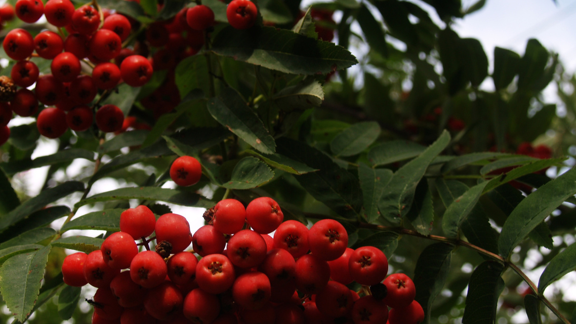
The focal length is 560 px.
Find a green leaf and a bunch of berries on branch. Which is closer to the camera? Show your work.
Green leaf: at (282, 50), depth ≈ 16.3 cm
Bunch of berries on branch: at (242, 280), depth ≈ 12.8 cm
Compare the depths: 12.8 < 16.3
Answer: bunch of berries on branch
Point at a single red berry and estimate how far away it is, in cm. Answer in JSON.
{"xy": [368, 265], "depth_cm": 13.2}
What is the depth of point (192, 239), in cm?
13.9
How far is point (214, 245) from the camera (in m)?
0.136
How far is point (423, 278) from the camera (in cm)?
15.1
